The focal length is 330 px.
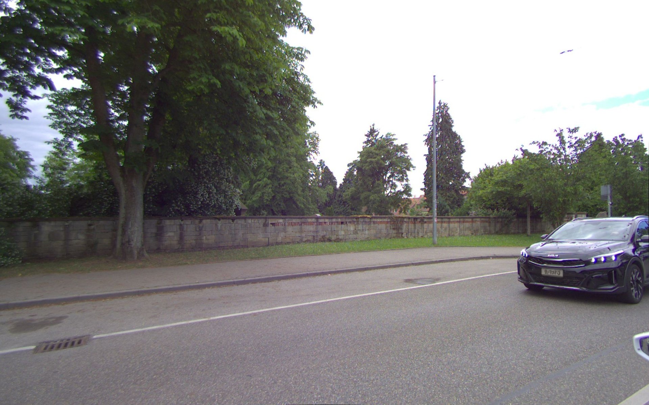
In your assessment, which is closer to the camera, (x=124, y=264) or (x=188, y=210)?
(x=124, y=264)

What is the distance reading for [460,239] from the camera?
1814 cm

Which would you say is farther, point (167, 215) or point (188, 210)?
point (188, 210)

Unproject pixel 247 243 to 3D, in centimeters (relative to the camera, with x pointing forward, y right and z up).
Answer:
(1445, -345, -160)

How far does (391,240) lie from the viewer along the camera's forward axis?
16629 millimetres

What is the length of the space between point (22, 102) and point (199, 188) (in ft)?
19.4

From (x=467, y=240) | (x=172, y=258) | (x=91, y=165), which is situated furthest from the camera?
(x=467, y=240)

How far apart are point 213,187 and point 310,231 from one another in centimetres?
499

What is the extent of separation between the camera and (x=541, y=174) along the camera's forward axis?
18456 mm

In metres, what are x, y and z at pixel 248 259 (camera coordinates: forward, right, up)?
(10.75, -2.52, -1.70)

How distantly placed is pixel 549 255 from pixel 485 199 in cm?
2361

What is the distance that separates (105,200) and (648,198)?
33.4m

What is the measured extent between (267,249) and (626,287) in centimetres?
1007

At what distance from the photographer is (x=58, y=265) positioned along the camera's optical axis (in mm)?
9191

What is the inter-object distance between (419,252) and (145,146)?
10723 mm

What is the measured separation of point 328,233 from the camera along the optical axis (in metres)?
17.0

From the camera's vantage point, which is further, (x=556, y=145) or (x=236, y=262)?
(x=556, y=145)

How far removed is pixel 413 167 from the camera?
52.9 meters

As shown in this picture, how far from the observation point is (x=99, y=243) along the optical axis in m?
11.8

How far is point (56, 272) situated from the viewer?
825 cm

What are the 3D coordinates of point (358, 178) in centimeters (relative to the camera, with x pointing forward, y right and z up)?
(5458, 515, 419)

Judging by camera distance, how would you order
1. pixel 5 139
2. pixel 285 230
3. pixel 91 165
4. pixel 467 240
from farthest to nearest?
pixel 5 139 → pixel 467 240 → pixel 285 230 → pixel 91 165

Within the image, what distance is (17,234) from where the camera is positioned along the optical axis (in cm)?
1063
